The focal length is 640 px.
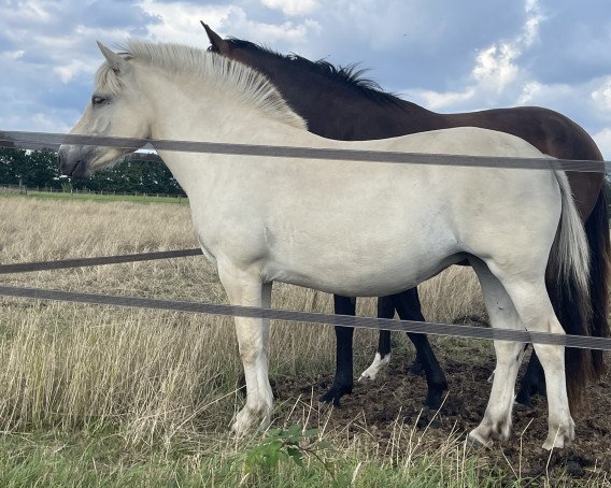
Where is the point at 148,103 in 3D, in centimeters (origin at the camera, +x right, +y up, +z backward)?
(-95, 85, -388)

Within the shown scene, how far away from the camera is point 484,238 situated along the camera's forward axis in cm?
326

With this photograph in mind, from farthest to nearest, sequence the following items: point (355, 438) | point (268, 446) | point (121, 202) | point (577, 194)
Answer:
point (121, 202) > point (577, 194) > point (355, 438) > point (268, 446)

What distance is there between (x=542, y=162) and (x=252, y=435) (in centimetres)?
197

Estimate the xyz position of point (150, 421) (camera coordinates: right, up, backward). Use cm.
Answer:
(-81, -92, -334)

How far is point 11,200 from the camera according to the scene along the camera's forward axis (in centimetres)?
2255

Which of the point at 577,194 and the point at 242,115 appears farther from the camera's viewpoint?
the point at 577,194

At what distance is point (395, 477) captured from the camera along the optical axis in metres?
2.71

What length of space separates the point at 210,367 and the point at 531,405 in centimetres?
228

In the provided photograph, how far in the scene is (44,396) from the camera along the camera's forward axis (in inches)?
143

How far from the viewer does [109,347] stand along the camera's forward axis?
13.2 feet

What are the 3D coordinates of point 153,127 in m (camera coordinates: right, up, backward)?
(-0.93, 0.72, -3.93)

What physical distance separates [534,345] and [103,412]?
2.38m

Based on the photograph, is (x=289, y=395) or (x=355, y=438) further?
(x=289, y=395)

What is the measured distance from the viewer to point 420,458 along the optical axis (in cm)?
322

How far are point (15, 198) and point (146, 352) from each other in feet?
75.7

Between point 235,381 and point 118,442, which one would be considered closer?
point 118,442

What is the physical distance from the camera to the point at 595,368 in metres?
4.44

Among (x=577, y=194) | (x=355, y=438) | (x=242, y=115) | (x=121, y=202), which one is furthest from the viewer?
(x=121, y=202)

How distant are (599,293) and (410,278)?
87.3 inches

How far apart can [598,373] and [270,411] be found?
235 centimetres

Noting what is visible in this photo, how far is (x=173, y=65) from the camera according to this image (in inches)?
154

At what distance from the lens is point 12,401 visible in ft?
11.7
